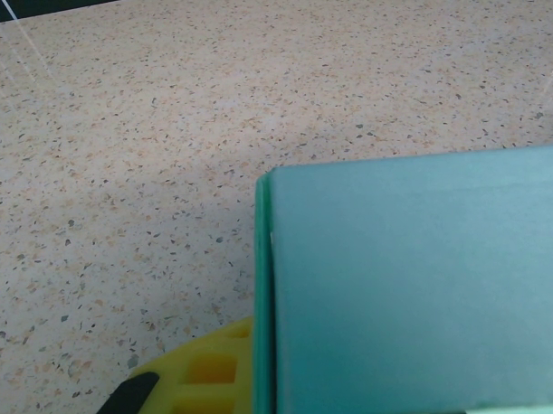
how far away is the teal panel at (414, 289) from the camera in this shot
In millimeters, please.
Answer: Approximately 58 millimeters.
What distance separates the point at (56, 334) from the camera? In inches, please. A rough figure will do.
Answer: Depth: 6 inches.
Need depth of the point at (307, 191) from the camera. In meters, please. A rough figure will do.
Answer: Roughly 0.07 meters.
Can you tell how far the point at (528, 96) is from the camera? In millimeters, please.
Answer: 222 millimeters, roughly.
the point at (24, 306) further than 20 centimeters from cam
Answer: no
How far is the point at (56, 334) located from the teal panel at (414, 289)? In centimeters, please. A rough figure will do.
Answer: I'd say 15 centimeters.
